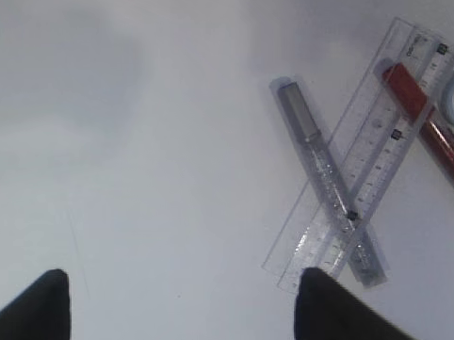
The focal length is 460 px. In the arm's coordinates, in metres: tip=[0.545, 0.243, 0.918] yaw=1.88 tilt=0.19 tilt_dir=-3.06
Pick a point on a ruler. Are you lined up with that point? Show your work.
Ruler: pixel (374, 137)
Going straight down, the gripper lands at: (168, 186)
Offset right in the picture ~ 0.115 m
Offset up in the picture ~ 0.029 m
Picture right, in the arm's axes = (cos(yaw), sin(yaw)) = (cos(1.88), sin(1.88)) = (-0.304, 0.953)
Picture up, in the arm's axes = (-sin(yaw), cos(yaw)) = (-0.953, -0.304)
Move = offset right * picture right + offset up * picture up = 0.115 * (-0.304, 0.953) + 0.029 * (-0.953, -0.304) = (-0.063, 0.101) m
New position = tip + move = (0.545, 0.243) + (-0.063, 0.101) = (0.482, 0.344) m
Length of the move = sqrt((-0.063)**2 + 0.101**2) = 0.119 m
Lined up (within 0.02 m)? 0.119 >= 0.02, so no
